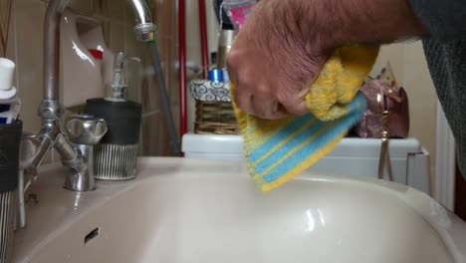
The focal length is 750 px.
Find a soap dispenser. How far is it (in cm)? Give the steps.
Position in the image: (118, 129)
Edge pixels: (116, 179), (118, 53)
Span in pixels = sqrt((118 - 116)^2 + (179 - 53)^2) = 126 px
Physical span: about 17.0 cm
Depth = focal length * physical span / span in pixels = 750 * 17.0 / 126 = 101.2 cm
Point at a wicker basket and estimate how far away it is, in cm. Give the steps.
Position in the image: (213, 108)
Edge pixels: (202, 80), (222, 133)
Span in pixels = sqrt((222 - 202)^2 + (133 - 80)^2) = 57 px
Physical span: about 11.3 cm
Depth = focal length * physical span / span in pixels = 750 * 11.3 / 57 = 148.7 cm
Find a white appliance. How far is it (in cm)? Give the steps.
Position in the image: (336, 159)
Edge pixels: (182, 143), (429, 165)
Span in pixels = sqrt((429 - 182)^2 + (165 - 143)^2) = 248 px
Physical span: about 46.3 cm
Depth = focal length * physical span / span in pixels = 750 * 46.3 / 248 = 140.0 cm
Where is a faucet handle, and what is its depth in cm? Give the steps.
Position in the image: (84, 129)
Edge pixels: (61, 127), (106, 131)
Span in pixels = sqrt((106 - 61)^2 + (131 - 127)^2) = 45 px
Physical span: about 5.7 cm
Depth = focal length * physical span / span in pixels = 750 * 5.7 / 45 = 95.0 cm
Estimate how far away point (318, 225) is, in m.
1.092
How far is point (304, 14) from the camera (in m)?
0.729
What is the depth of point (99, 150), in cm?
100.8
